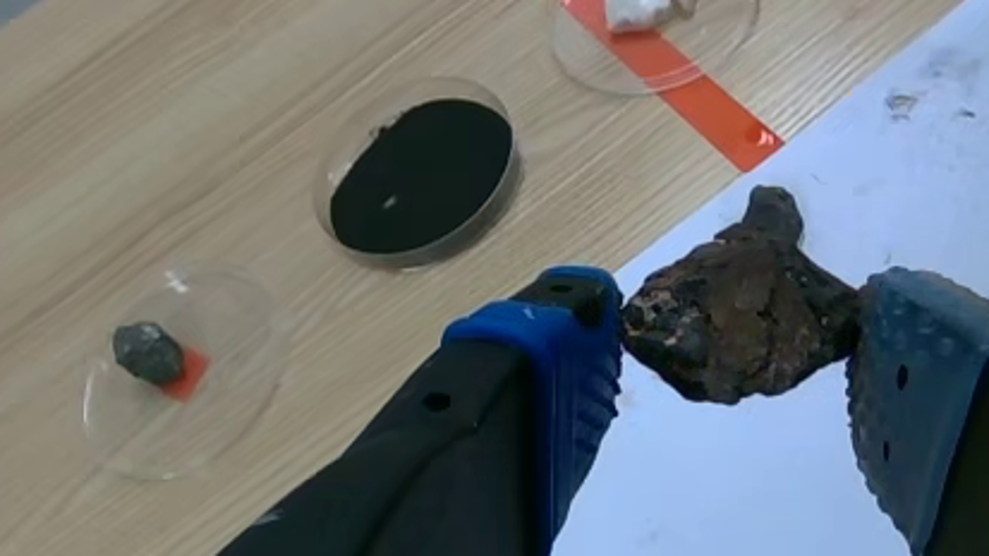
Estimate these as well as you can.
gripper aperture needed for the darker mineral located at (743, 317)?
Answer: Approx. 3.0cm.
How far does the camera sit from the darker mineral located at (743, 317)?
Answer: Approx. 14.4cm.
